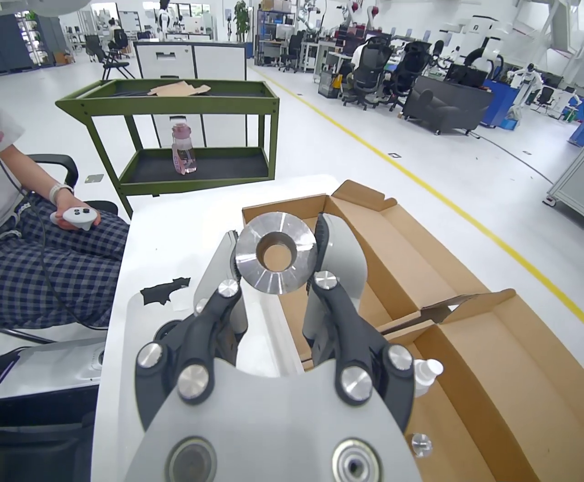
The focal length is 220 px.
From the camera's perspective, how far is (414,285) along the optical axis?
369 mm

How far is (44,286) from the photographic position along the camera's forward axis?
1.419ft

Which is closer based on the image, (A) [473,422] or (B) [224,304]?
(B) [224,304]

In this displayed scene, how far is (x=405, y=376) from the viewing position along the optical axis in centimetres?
6.2

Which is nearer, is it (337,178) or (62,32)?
(337,178)

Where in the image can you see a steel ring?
(268,279)

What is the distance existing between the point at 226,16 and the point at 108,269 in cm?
614.5

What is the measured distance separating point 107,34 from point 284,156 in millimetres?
4866

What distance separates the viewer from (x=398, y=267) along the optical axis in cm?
39.2

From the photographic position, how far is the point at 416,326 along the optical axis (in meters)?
0.302

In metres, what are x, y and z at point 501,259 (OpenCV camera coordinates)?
(1.381, 0.181, 1.275)

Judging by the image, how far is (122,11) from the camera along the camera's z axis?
382.4 centimetres

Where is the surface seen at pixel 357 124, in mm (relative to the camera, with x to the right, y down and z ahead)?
(977, -1397, 2803)

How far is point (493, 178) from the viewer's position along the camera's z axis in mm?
2030

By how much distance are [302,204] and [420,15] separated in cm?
629.0

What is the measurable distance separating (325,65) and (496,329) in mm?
4371

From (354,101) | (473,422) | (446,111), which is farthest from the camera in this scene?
(354,101)

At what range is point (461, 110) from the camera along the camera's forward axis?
101.98 inches
